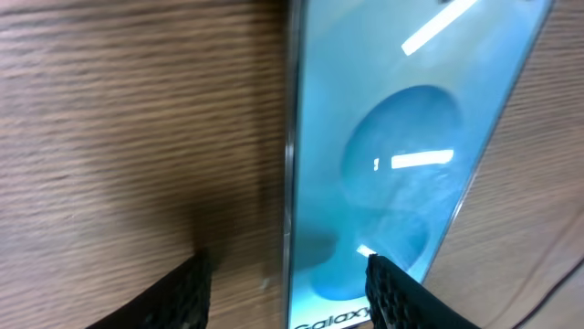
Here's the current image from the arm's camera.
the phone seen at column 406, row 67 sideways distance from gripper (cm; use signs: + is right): 2.9
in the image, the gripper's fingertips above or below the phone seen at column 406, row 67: below
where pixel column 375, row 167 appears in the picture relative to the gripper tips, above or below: above
